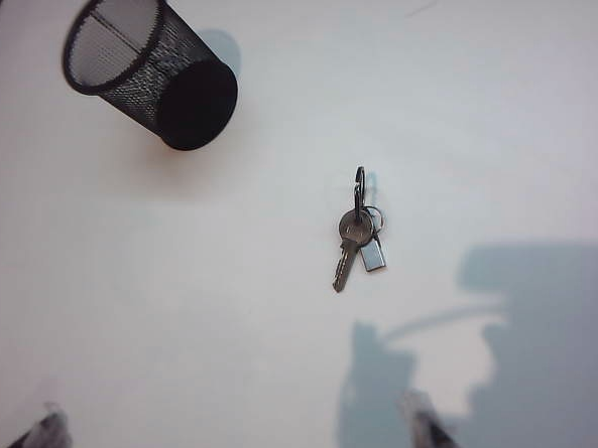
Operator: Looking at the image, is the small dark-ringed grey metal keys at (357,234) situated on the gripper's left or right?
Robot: The small dark-ringed grey metal keys at (357,234)? right.
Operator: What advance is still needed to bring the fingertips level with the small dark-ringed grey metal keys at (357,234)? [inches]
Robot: Around 7.4 inches to go.
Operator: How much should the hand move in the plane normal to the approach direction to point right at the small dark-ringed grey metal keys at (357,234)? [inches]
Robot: Shift 2.1 inches right and 2.6 inches down.
